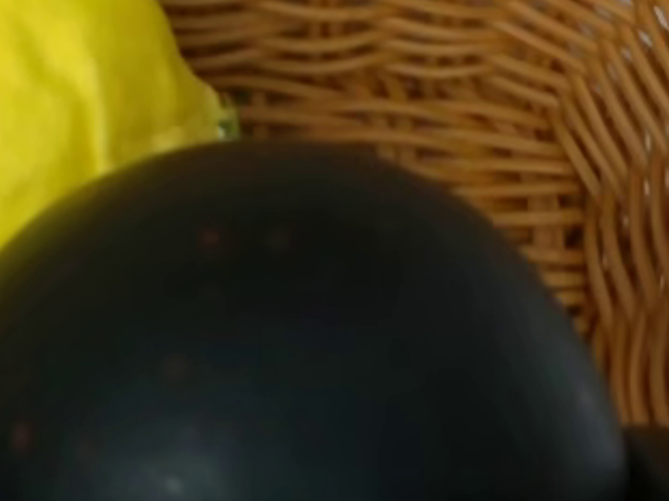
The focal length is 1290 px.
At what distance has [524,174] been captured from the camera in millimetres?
221

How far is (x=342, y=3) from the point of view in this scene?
21.2 centimetres

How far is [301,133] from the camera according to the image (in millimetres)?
220

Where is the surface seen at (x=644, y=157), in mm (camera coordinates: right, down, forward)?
(48, -15, 207)

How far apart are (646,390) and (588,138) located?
1.64 inches

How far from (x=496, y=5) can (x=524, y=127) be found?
2.2cm

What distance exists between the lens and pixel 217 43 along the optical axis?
21.3 cm

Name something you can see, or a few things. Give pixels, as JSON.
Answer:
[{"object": "dark mangosteen", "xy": [262, 377]}]

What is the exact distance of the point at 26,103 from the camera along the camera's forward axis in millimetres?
154

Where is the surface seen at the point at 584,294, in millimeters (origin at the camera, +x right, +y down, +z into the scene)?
(41, 7, 218)

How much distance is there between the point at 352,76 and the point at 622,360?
64 millimetres

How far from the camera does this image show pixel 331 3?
210 mm

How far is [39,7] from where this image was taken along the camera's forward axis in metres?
0.16

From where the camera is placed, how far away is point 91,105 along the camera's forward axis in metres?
0.16

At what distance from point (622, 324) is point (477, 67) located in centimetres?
4.8
